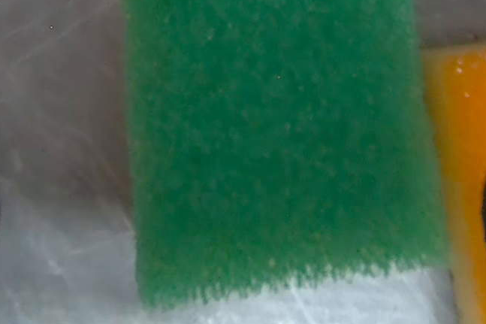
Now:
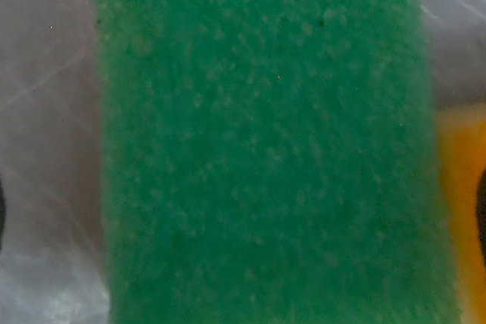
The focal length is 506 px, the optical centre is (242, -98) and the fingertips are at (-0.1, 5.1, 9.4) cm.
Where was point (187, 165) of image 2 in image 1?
[201, 90]
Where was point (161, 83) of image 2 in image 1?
[177, 20]
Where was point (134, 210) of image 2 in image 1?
[155, 129]
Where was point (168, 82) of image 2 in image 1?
[183, 18]
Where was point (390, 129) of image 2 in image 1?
[380, 57]
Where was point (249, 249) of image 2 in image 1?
[258, 163]
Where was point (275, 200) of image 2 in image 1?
[279, 120]
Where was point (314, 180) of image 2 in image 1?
[313, 102]
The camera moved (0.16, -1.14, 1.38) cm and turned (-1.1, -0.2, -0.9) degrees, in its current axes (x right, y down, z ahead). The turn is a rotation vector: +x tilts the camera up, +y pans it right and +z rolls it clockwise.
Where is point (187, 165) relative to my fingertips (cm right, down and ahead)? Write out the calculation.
Same point in image 1: (201, 90)
Lens distortion: small
Without the rotation = (201, 90) rotated by (1.1, 0.2, 0.9) degrees = (200, 78)
Shift in y = 78 - 165 = -87 px
Pixels from centre = 78 - (-98) = 176 px
Depth = (focal length × move down - pixels from centre × move ahead) / shift = (506 × (-1.14) - 176 × 1.38) / (-87) = (-576.84 - 242.88) / (-87) = -819.72 / (-87) = 9.4 cm
Right of the camera ≈ -1.0 cm
Down from the camera ≈ 4.6 cm
From the fingertips = (right, down, depth) - fingertips = (-1.0, 4.6, 9.4) - (-0.1, 5.1, 9.4) = (-0.9, -0.5, 0.0) cm
Is that point where the fingertips would close? yes
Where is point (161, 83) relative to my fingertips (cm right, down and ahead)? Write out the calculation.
Same point in image 1: (177, 20)
Lens distortion: small
Without the rotation = (177, 20) rotated by (1.1, 0.2, 0.9) degrees = (177, 9)
Shift in y = 9 - 83 = -74 px
Pixels from centre = 9 - (-98) = 107 px
Depth = (focal length × move down - pixels from centre × move ahead) / shift = (506 × (-1.14) - 107 × 1.38) / (-74) = (-576.84 - 147.66) / (-74) = -724.5 / (-74) = 9.8 cm
Right of the camera ≈ -1.6 cm
Down from the camera ≈ 3.3 cm
From the fingertips = (right, down, depth) - fingertips = (-1.6, 3.3, 9.8) - (-0.1, 5.1, 9.4) = (-1.5, -1.8, 0.4) cm
Is that point where the fingertips would close? maybe
